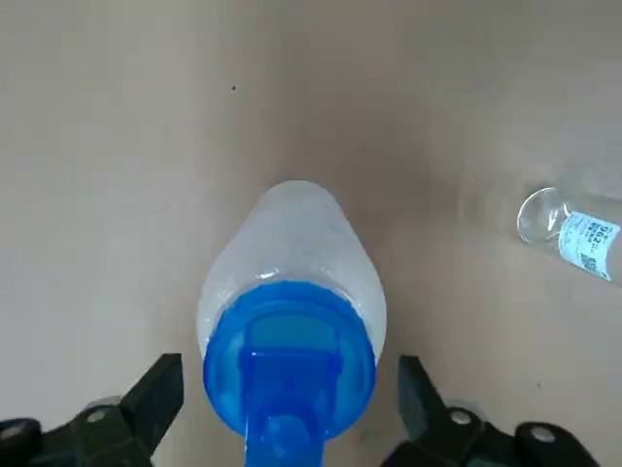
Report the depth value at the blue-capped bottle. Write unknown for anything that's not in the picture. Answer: Approximately 134 mm.
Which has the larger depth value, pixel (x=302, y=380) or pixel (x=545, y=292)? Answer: That's pixel (x=545, y=292).
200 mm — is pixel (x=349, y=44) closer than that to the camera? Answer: no
